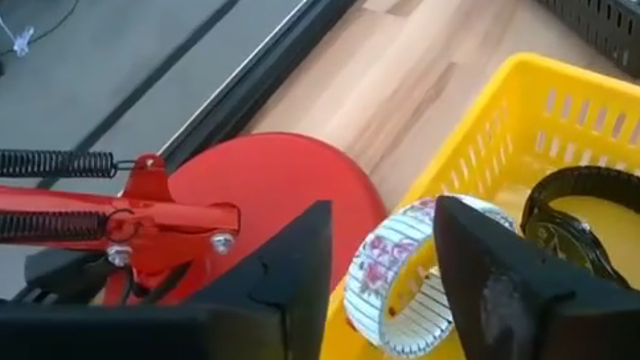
Q1. In the robot's wrist image, does the tool tip move up or down to aim at the metal-banded wristwatch?
Options: up | down
A1. down

Q2. Give the straight-line distance between the yellow tray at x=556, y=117 and the tool tip.
Options: 19 mm | 117 mm | 63 mm | 34 mm
A2. 117 mm

Q3. Find the left/right offset of the metal-banded wristwatch relative to the tips of the gripper.
Options: left: 70 mm | right: 70 mm
A3. right: 70 mm

Q4. I want to know how far the metal-banded wristwatch is from the camera.
Options: 253 mm | 165 mm
A4. 165 mm

